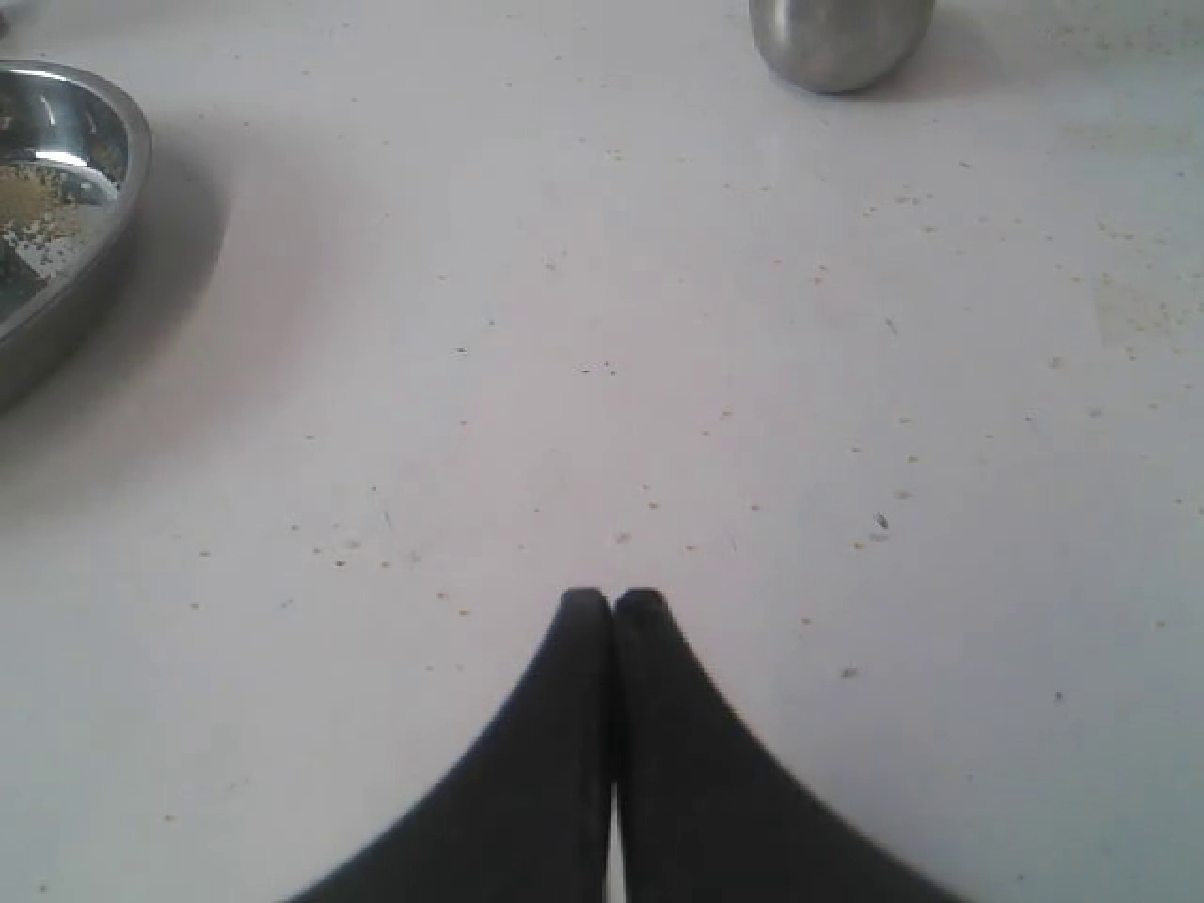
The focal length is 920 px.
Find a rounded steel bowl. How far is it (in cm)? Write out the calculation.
Position in the image: (824, 46)
Opposite edges: (757, 47), (917, 47)
Size in the image = 917 − 757 = 160 px
Physical size ≈ 5.8 cm
Depth = focal length × physical size / size in the image = 920 × 5.8 / 160 = 33.4 cm
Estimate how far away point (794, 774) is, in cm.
18.6
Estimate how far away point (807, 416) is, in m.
0.249
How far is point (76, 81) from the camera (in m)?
0.338
